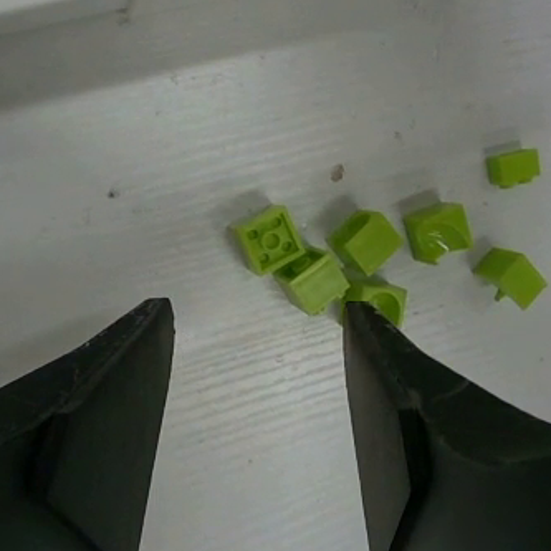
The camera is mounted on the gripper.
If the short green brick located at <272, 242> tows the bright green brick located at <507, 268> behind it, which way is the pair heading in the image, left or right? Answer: left
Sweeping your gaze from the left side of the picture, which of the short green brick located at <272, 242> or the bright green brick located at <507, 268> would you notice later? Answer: the bright green brick
